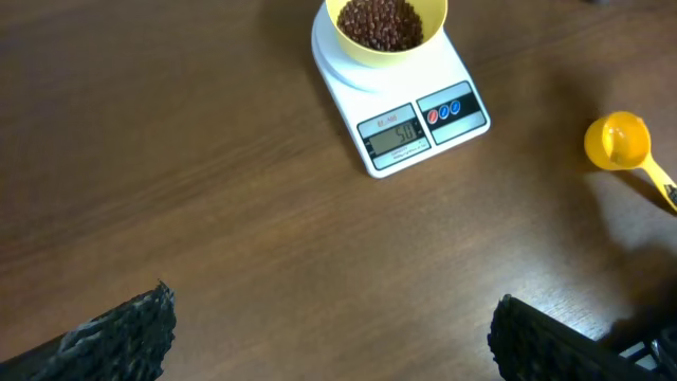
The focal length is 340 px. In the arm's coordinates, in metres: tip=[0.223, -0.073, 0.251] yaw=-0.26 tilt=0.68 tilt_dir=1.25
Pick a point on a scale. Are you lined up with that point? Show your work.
Scale: at (407, 121)
Going straight down, the gripper lands at: (324, 281)
Error right in the picture ≈ 0.087 m
Error up in the picture ≈ 0.171 m
Picture right, in the arm's axes = (cos(yaw), sin(yaw)) = (cos(-0.26), sin(-0.26)) = (0.966, -0.257)
Picture up, in the arm's axes = (-sin(yaw), cos(yaw)) = (0.257, 0.966)
Move = error right · picture right + error up · picture up = 0.087 · (0.966, -0.257) + 0.171 · (0.257, 0.966) = (0.128, 0.143) m
New position = tip + move = (0.223, -0.073) + (0.128, 0.143) = (0.351, 0.070) m
Distance to move = √(0.128² + 0.143²) = 0.192 m
Lined up (within 0.02 m)? 0.192 ≥ 0.02, so no
